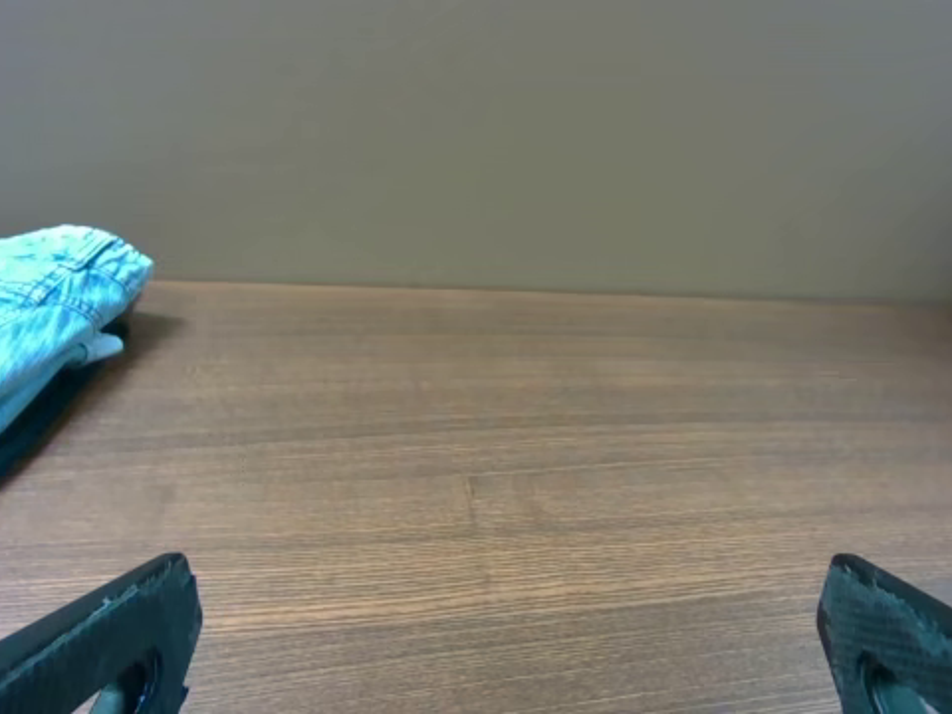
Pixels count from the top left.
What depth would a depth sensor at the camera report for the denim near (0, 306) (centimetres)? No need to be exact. 38
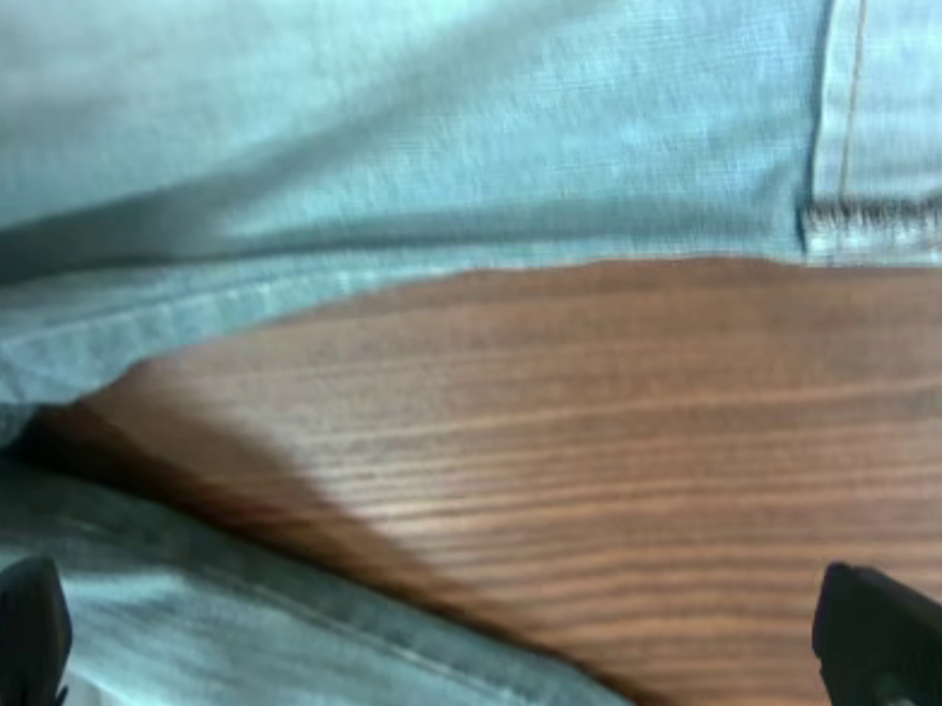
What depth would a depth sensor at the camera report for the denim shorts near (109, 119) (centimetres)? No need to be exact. 22
